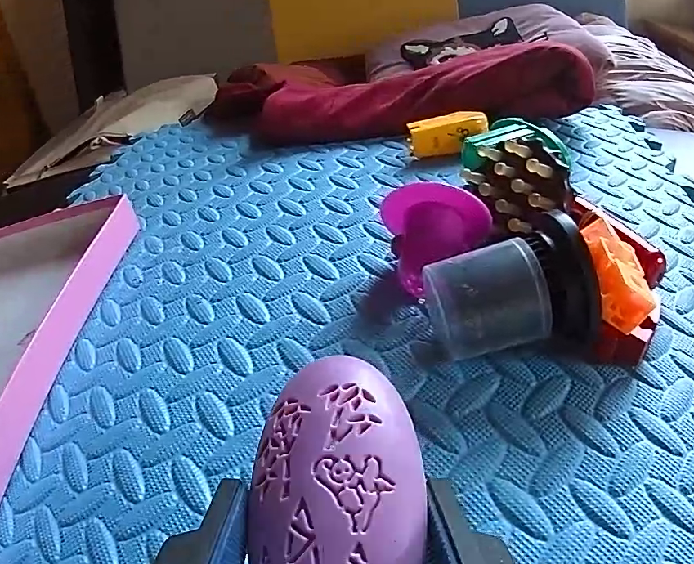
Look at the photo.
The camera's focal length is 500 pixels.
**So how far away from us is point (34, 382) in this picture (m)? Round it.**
0.22 m

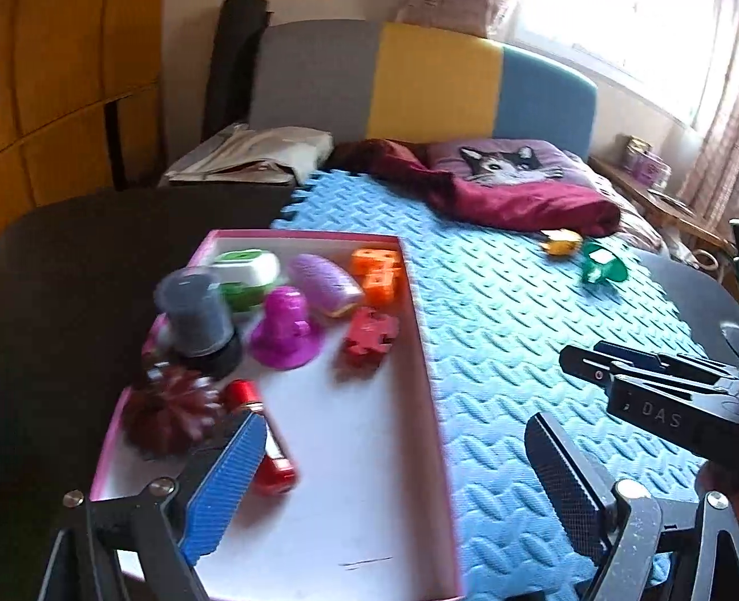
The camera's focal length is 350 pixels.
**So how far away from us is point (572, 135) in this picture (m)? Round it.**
0.93 m

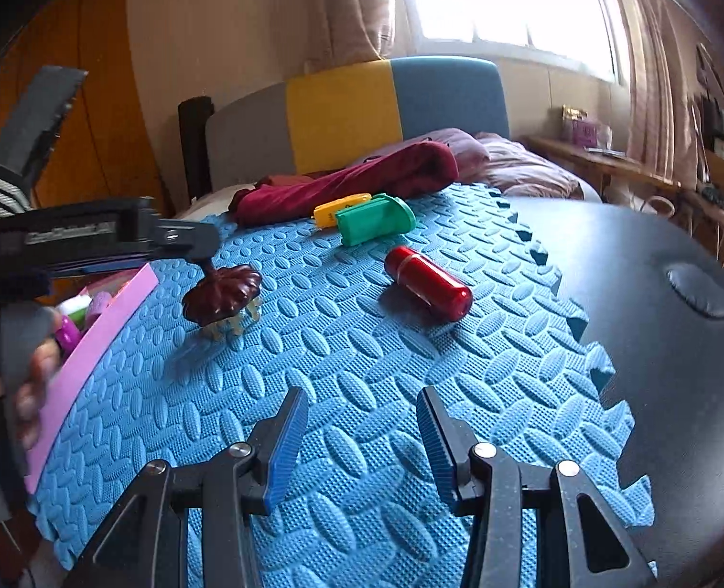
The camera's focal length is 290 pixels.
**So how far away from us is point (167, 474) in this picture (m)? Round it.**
0.06 m

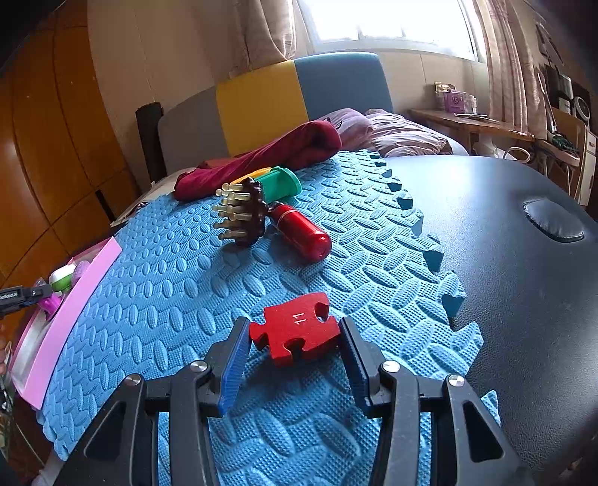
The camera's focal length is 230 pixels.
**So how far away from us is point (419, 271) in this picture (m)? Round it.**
0.15 m

